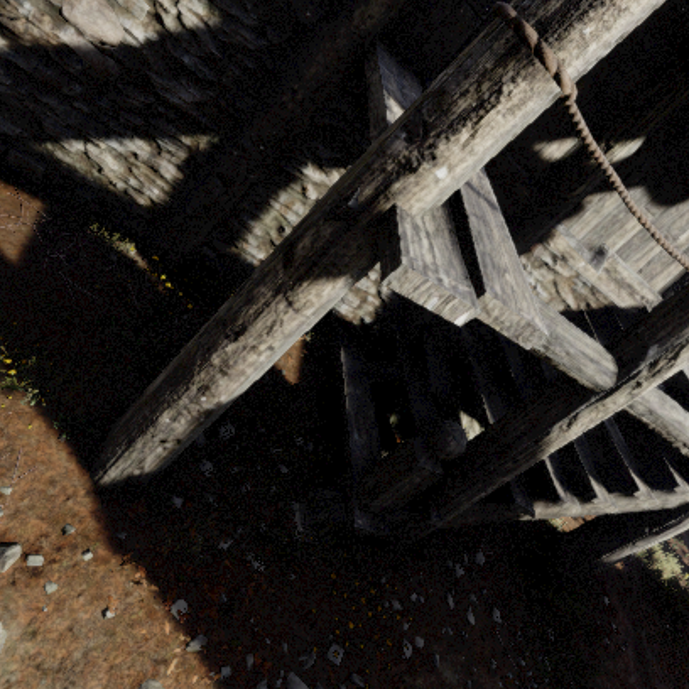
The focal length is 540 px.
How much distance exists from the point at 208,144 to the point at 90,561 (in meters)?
3.11

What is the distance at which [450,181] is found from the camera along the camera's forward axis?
2.39m

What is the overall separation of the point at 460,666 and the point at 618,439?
2454mm

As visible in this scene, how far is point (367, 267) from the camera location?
2736mm

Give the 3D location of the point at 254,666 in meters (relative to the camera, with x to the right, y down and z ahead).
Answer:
(-0.54, 2.01, 3.68)

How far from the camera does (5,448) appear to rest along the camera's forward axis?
354 centimetres

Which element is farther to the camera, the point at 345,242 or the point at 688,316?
the point at 688,316

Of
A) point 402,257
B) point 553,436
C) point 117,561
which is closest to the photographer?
point 402,257

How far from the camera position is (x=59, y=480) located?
3626 millimetres

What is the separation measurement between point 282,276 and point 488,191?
158 centimetres

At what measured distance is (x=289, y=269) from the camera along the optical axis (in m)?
2.73

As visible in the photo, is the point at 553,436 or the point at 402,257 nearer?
the point at 402,257

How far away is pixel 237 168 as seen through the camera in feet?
15.0

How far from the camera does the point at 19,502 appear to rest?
11.3 ft

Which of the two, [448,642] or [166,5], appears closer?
[166,5]

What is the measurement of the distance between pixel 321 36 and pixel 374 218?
2252 mm

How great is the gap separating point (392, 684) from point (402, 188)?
3658 mm

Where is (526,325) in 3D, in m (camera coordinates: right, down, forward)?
(0.91, -0.10, 2.59)

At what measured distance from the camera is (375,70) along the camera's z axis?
11.6 ft

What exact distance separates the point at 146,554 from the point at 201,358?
1424 millimetres

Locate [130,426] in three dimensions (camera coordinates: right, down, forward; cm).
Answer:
(-126, 47, 349)

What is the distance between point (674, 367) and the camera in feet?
11.3

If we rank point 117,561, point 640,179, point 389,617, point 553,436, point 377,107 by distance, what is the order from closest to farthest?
point 377,107, point 117,561, point 553,436, point 389,617, point 640,179
